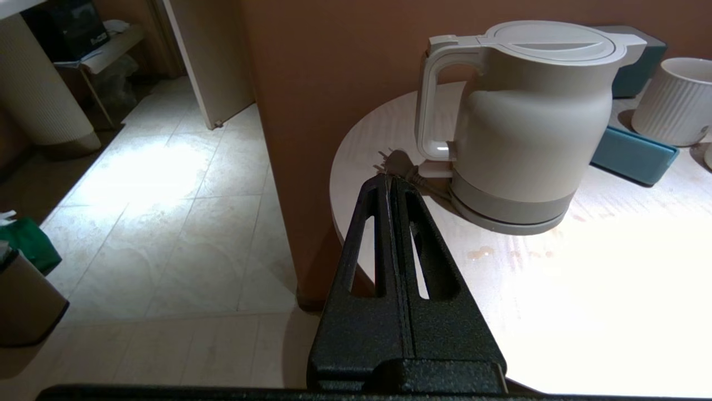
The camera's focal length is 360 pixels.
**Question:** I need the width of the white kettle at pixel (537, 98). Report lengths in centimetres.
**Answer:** 17.6cm

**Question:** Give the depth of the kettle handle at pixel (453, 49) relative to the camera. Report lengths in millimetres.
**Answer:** 326mm

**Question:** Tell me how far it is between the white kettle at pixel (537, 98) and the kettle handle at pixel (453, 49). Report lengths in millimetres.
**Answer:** 86mm

